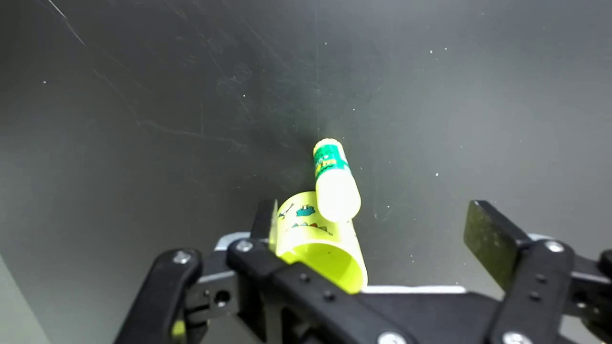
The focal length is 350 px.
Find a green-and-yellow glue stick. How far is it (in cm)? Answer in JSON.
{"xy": [336, 184], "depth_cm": 25.2}
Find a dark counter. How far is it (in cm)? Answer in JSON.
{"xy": [431, 119], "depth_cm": 33.7}
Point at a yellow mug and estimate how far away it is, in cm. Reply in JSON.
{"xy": [309, 224], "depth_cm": 29.5}
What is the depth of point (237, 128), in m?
0.339
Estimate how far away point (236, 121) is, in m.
0.336
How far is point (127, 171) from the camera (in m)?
0.355
